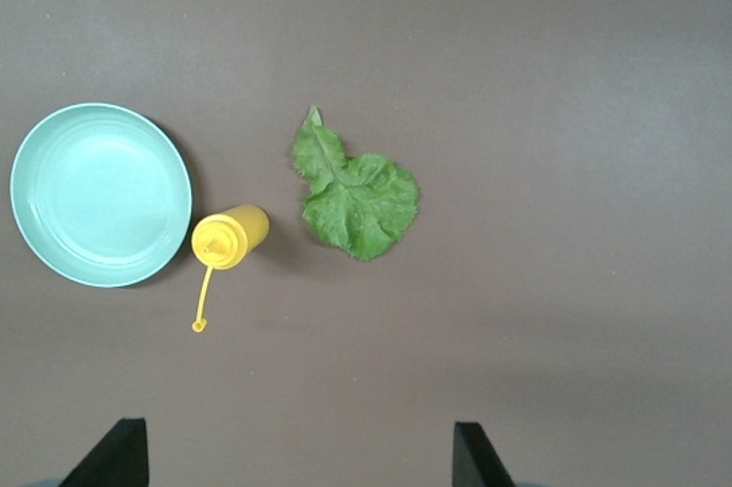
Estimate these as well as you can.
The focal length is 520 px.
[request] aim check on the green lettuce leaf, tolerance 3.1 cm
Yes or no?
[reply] No.
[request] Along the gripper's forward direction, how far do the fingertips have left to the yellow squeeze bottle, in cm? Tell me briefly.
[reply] 27.6 cm more.
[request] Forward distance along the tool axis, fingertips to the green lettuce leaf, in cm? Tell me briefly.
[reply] Something like 40.8 cm.
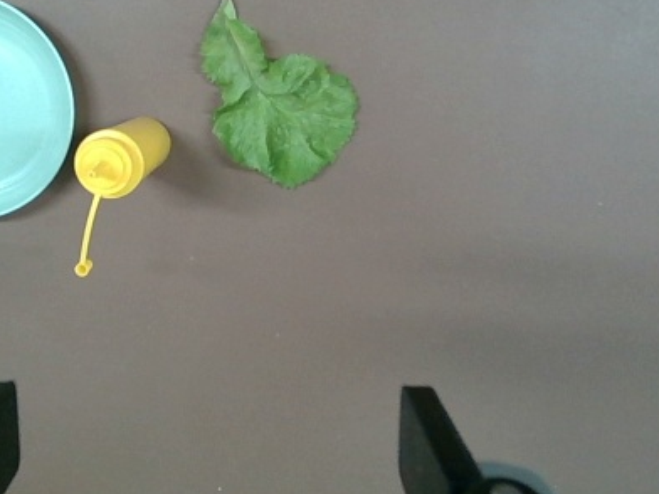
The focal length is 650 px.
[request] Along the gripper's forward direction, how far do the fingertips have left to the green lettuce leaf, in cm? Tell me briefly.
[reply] 40.9 cm more.
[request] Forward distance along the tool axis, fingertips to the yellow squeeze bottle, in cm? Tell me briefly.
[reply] Something like 27.4 cm.
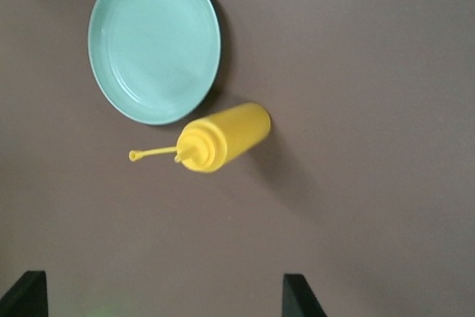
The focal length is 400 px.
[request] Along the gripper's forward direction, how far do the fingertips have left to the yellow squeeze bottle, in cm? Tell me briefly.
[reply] 19.6 cm more.
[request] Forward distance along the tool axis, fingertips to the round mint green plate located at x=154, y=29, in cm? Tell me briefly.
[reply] Something like 37.3 cm.
